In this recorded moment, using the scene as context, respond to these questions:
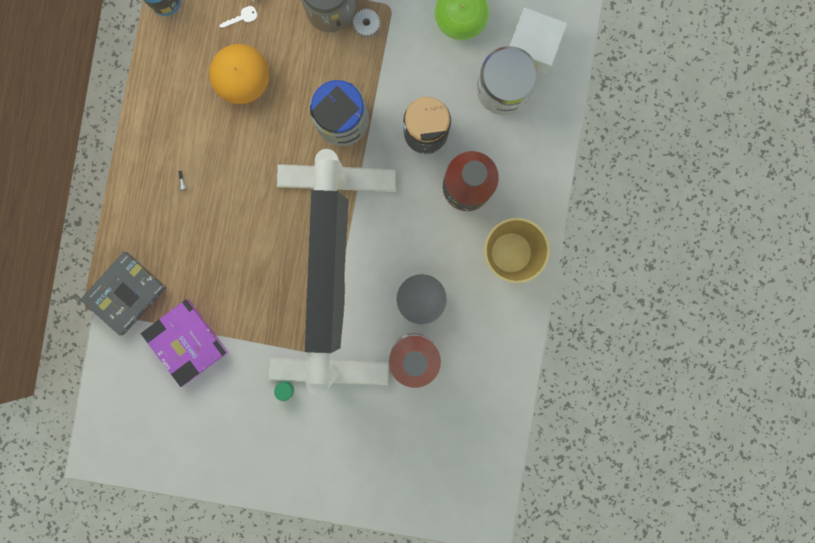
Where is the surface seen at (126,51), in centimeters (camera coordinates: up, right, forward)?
(45.2, -57.8, 268.0)

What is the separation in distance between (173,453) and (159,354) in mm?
138

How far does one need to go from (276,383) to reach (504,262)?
0.35m

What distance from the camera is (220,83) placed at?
1699 mm

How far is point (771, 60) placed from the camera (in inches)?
105.51

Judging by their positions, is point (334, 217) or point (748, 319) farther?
point (748, 319)

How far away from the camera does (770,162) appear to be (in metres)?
2.68

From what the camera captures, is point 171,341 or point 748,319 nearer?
point 171,341

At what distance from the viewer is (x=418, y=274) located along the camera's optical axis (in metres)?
1.72

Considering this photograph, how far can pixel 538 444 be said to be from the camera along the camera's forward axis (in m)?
2.67

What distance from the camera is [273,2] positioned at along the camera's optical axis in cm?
176.5

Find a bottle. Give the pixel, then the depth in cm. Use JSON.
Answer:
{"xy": [469, 181], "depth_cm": 156.0}

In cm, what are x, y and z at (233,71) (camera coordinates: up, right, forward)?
(25.9, -22.5, 169.0)

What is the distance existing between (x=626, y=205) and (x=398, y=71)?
103.0cm

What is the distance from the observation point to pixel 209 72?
1720 millimetres

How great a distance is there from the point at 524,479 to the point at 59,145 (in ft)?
3.75

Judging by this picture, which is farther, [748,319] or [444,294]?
[748,319]

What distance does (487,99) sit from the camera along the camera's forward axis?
5.539 feet
